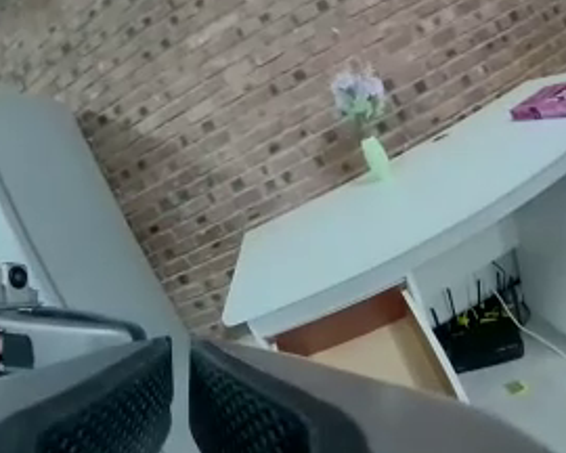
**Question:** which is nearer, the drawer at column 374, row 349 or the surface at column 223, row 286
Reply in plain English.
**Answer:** Between the drawer at column 374, row 349 and the surface at column 223, row 286, the lens is nearest to the drawer at column 374, row 349.

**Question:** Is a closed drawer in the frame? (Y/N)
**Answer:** N

